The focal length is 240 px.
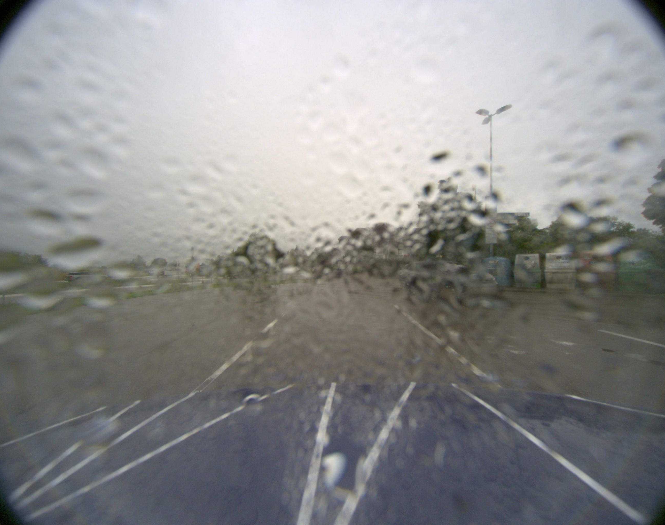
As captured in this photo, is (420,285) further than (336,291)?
No

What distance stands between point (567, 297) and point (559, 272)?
1.37m

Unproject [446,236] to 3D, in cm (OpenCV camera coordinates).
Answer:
(795, -184, 1631)

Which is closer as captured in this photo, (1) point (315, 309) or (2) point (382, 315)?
(2) point (382, 315)

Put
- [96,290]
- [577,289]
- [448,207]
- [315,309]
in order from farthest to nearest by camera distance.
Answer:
[96,290], [448,207], [577,289], [315,309]

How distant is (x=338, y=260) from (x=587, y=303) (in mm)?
49572

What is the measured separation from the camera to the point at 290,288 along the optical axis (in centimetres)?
1655

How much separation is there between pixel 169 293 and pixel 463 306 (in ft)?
49.8

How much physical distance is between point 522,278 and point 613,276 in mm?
2872

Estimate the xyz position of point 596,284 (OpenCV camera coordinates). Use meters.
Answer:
(11.07, 0.90, 9.73)

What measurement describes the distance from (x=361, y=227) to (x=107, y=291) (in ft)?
181

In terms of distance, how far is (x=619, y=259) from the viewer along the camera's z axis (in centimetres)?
963

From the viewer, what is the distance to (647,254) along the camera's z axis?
887 centimetres

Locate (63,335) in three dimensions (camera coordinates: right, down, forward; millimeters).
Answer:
(-6636, 1795, 5841)

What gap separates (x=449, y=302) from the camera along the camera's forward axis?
8.86 metres

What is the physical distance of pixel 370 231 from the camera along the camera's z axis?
6662 cm

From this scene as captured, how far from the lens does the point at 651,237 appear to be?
8902 millimetres

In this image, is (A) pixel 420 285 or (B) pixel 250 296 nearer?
(A) pixel 420 285

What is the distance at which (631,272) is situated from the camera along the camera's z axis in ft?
29.5

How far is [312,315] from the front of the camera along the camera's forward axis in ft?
25.3

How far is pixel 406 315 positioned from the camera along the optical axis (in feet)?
24.1

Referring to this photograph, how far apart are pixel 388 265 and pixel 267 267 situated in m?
22.9

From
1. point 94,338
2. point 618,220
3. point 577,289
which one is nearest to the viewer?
point 94,338
